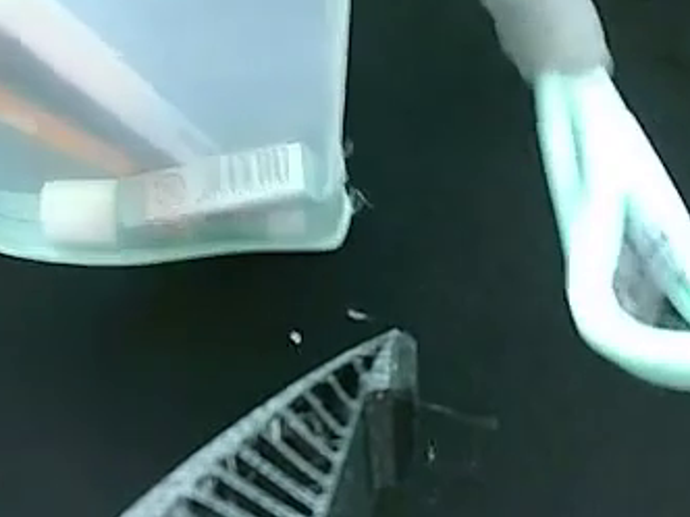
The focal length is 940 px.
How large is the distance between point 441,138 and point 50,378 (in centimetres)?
17.0

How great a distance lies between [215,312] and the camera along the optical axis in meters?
0.352

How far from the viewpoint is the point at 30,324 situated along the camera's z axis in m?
0.375

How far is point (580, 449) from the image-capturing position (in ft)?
0.988

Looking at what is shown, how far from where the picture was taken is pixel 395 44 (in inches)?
13.98

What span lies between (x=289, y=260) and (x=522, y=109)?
0.101m

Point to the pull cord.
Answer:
[661, 287]

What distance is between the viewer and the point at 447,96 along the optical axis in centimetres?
34.4

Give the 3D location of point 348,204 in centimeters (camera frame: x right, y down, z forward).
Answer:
(0.1, -2.0, 34.2)

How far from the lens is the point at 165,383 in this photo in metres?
0.353

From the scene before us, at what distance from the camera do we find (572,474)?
301mm

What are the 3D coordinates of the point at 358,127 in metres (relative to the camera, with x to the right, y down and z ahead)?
(0.005, -0.049, 0.352)

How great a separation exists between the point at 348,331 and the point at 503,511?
8.1cm

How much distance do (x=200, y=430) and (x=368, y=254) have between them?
86 millimetres

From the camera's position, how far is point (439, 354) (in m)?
0.326
